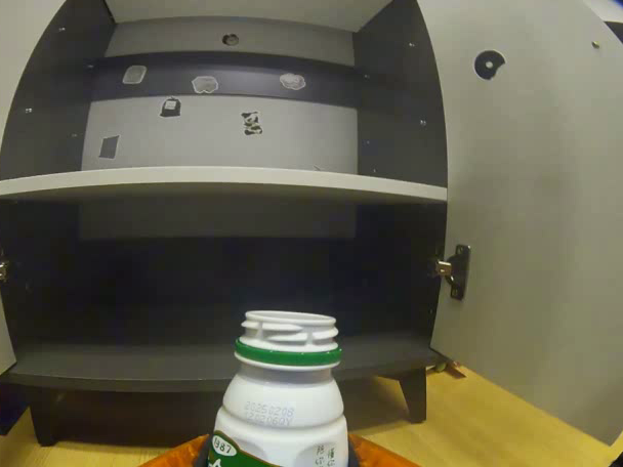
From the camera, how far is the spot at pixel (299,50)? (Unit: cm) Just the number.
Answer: 54.7
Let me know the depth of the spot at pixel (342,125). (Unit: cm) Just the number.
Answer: 57.2
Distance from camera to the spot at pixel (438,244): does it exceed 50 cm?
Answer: No
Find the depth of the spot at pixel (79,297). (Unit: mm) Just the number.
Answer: 397
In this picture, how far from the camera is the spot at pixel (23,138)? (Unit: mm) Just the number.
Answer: 240
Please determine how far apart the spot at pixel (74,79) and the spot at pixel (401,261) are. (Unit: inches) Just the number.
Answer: 22.0
